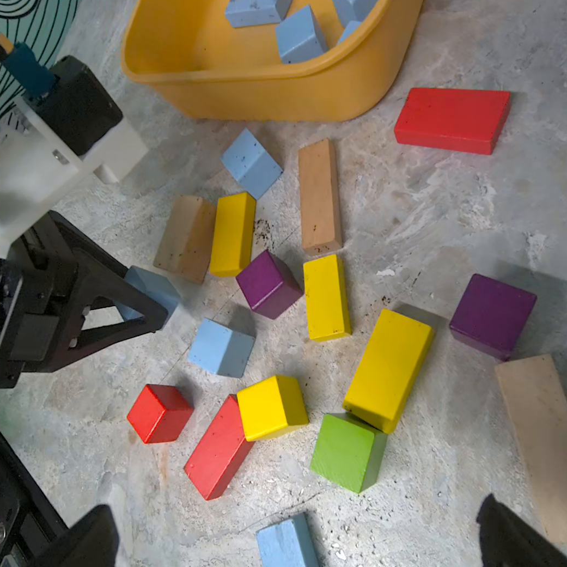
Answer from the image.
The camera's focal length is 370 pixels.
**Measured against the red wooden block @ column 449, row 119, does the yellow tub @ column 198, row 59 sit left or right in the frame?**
left

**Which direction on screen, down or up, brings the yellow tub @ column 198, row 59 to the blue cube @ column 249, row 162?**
down

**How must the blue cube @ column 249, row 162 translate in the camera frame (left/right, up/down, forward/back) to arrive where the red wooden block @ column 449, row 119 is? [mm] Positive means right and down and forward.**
+127, -7, -46

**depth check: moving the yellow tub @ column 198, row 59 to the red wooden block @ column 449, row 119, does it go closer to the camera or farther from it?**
closer

